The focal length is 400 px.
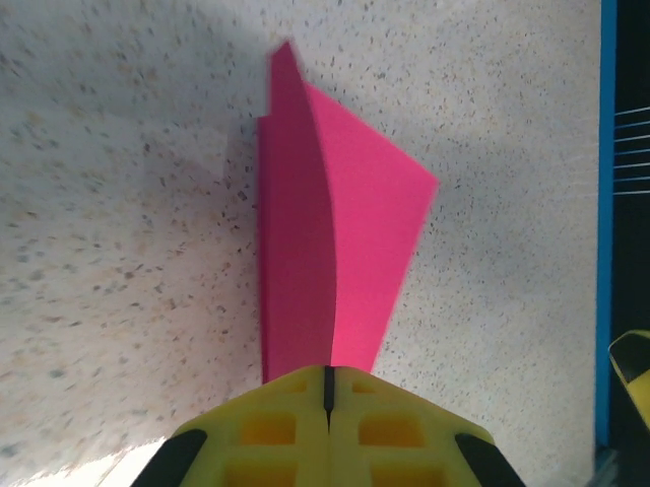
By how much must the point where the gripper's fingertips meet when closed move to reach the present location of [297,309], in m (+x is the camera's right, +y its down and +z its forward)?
(-0.013, -0.007, 0.069)

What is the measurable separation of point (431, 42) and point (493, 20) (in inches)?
3.63

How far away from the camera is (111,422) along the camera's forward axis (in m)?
0.149

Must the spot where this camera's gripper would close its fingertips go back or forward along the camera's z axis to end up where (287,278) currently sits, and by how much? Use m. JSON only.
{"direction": "forward", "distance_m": 0.074}

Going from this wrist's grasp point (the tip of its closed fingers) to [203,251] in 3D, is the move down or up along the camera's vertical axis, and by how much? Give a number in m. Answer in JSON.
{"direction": "up", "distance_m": 0.031}

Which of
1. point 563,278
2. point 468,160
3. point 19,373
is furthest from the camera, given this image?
point 563,278

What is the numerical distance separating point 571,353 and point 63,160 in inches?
19.97

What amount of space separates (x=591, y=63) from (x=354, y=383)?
54.5 cm

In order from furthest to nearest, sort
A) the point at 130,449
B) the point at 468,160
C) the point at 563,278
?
the point at 563,278 > the point at 468,160 > the point at 130,449

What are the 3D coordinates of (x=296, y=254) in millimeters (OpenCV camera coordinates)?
(-12, 5, 160)

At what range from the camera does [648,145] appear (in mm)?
501

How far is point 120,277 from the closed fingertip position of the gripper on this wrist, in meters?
0.100

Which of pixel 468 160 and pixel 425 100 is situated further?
pixel 468 160

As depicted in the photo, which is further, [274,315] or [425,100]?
[425,100]

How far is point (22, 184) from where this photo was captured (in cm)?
13.0

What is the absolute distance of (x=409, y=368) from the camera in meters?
0.261

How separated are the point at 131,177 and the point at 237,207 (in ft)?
0.150

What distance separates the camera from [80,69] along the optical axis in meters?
0.140

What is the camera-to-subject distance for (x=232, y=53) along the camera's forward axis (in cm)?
17.6

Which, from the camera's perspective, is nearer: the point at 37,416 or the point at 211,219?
the point at 37,416

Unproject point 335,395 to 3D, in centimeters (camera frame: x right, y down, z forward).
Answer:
(0.2, 2.9, 7.5)

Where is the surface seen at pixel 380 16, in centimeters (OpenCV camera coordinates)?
(3.3, -13.6, 23.5)

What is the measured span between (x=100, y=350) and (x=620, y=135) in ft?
2.060

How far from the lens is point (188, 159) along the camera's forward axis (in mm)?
165

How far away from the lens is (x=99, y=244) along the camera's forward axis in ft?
0.475

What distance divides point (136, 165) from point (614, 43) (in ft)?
2.023

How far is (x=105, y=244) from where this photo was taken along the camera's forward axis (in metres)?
0.146
